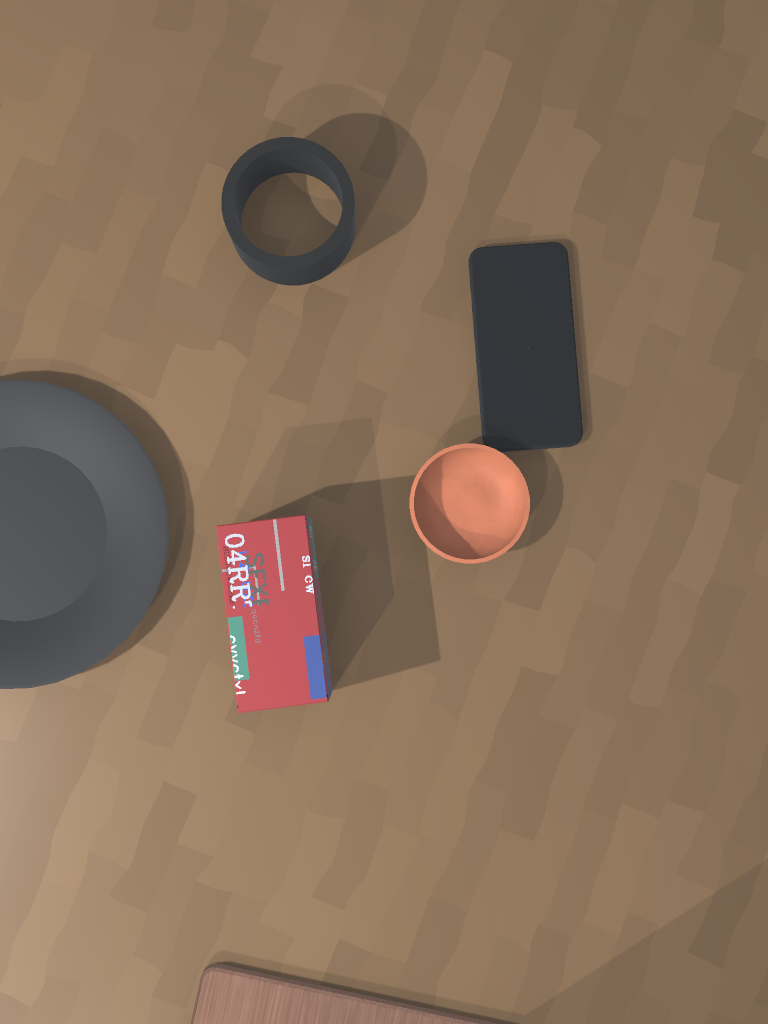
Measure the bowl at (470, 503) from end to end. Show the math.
True span ≈ 8.5 cm
Edge pixels: (470, 444), (470, 563)
Span in the image = 563 − 444 = 119 px
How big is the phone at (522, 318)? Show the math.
True span ≈ 15.1 cm
Edge pixels: (517, 244), (533, 449)
Span in the image = √((533 − 517)² + (449 − 244)²) = 206 px
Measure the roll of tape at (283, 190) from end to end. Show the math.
True span ≈ 10.1 cm
Edge pixels: (264, 142), (318, 279)
Span in the image = √((318 − 264)² + (279 − 142)²) = 147 px
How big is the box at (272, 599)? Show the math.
True span ≈ 12.3 cm
Edge pixels: (263, 520), (285, 706)
Span in the image = √((285 − 263)² + (706 − 520)²) = 187 px
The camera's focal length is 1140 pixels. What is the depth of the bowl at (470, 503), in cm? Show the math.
Distance from the camera = focal length × true span ÷ span in the image = 1140 × 8.5 ÷ 119 = 81.4 cm
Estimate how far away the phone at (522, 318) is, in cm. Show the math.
Distance from the camera = focal length × true span ÷ span in the image = 1140 × 15.1 ÷ 206 = 83.6 cm
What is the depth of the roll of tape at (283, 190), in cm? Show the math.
Distance from the camera = focal length × true span ÷ span in the image = 1140 × 10.1 ÷ 147 = 78.3 cm
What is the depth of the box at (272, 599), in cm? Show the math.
Distance from the camera = focal length × true span ÷ span in the image = 1140 × 12.3 ÷ 187 = 75.0 cm
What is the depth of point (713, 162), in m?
0.847
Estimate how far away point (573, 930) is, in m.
0.817
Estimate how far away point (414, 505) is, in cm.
81.2
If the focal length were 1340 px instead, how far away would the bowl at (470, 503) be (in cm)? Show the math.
Distance from the camera = focal length × true span ÷ span in the image = 1340 × 8.5 ÷ 119 = 95.7 cm
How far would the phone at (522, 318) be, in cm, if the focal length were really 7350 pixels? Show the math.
Distance from the camera = focal length × true span ÷ span in the image = 7350 × 15.1 ÷ 206 = 538.8 cm
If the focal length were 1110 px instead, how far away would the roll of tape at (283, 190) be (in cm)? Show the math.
Distance from the camera = focal length × true span ÷ span in the image = 1110 × 10.1 ÷ 147 = 76.3 cm
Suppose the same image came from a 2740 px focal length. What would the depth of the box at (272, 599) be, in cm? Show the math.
Distance from the camera = focal length × true span ÷ span in the image = 2740 × 12.3 ÷ 187 = 180.2 cm
